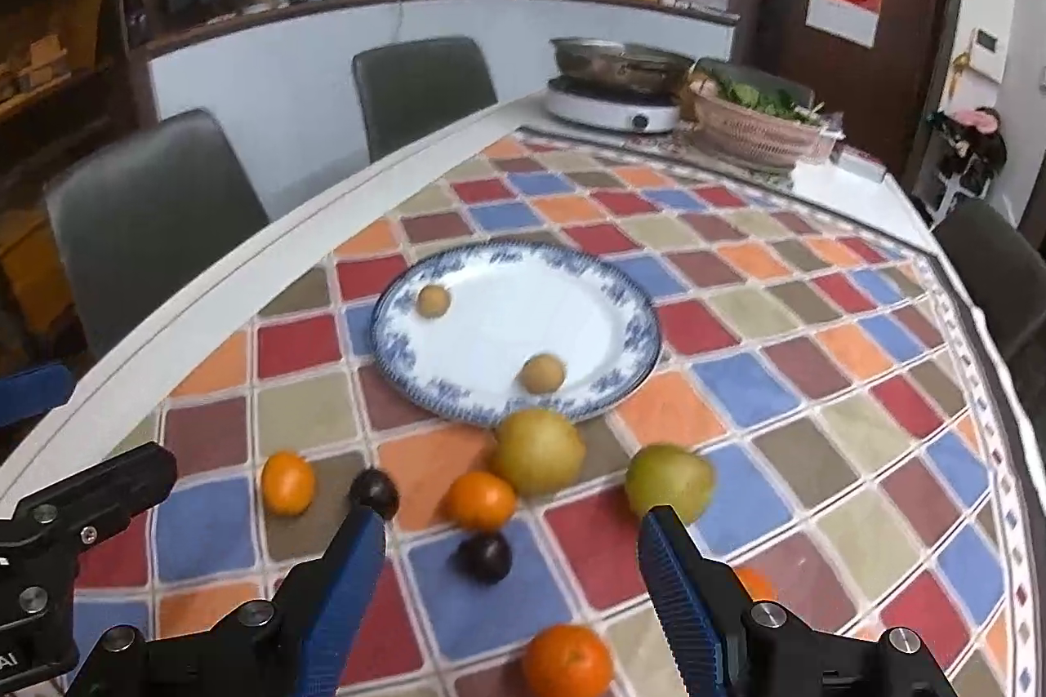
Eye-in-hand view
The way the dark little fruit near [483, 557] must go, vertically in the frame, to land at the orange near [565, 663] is down.
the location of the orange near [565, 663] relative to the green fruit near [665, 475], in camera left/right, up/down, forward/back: 2 in left, 3 in down and 2 in back
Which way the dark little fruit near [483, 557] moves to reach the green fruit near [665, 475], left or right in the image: right.
